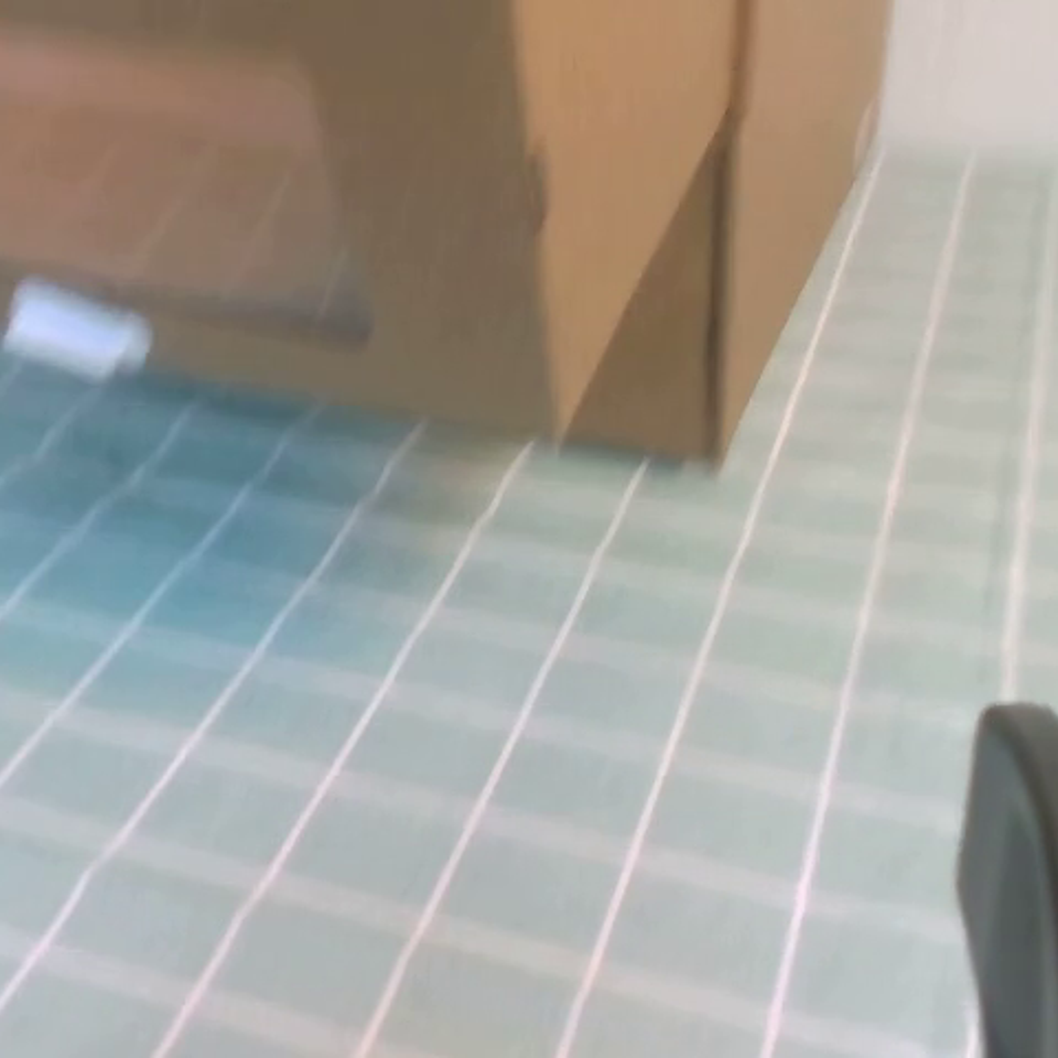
Operator: How long does the handle measure from end to end in centimeters?
Robot: 3.7 cm
